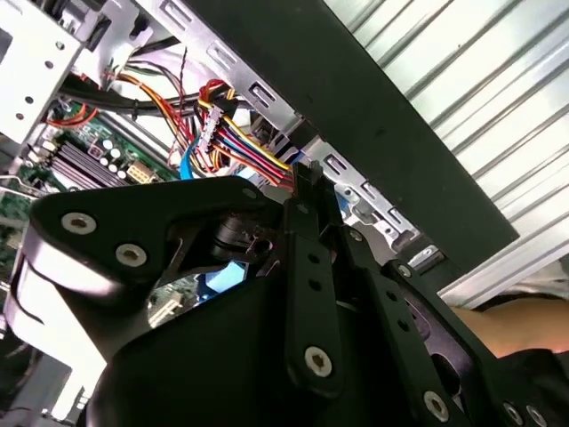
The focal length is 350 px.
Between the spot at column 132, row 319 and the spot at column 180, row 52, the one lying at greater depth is the spot at column 180, row 52.
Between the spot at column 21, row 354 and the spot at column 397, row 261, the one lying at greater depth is the spot at column 21, row 354.
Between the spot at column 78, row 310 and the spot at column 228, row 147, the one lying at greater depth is the spot at column 228, row 147.
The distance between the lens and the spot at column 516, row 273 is 0.437 meters.
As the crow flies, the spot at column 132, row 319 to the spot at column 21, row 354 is 0.386 meters.
